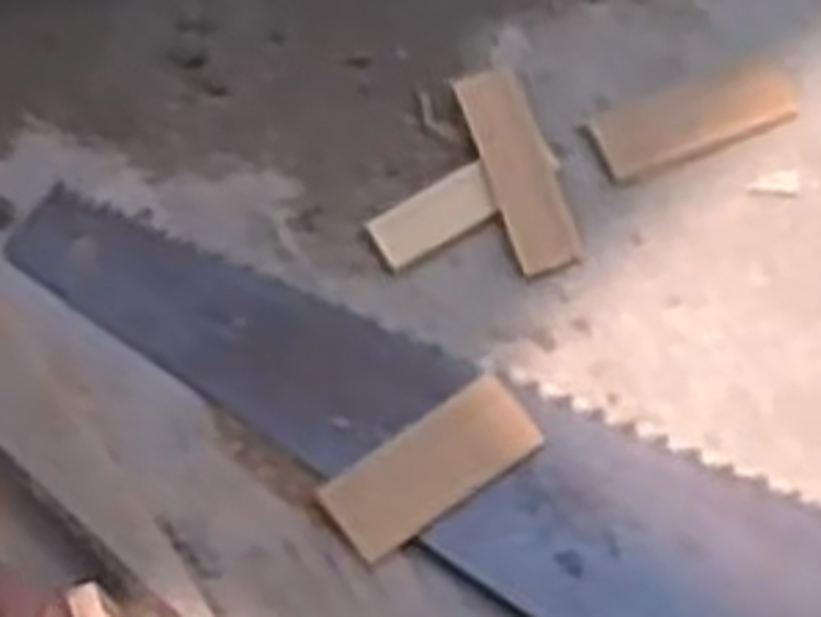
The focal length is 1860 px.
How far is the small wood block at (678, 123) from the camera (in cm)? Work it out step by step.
Edge pixels: (598, 155), (790, 81)
Physical size ≈ 6.4 cm
Size in pixels = sqrt((790 - 598)^2 + (155 - 81)^2) = 206 px
Depth = focal length * physical size / size in pixels = 1860 * 6.4 / 206 = 57.8 cm
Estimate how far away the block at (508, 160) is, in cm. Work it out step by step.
Edge pixels: (482, 68), (556, 271)
Physical size ≈ 6.5 cm
Size in pixels = sqrt((556 - 482)^2 + (271 - 68)^2) = 216 px
Depth = focal length * physical size / size in pixels = 1860 * 6.5 / 216 = 56.0 cm
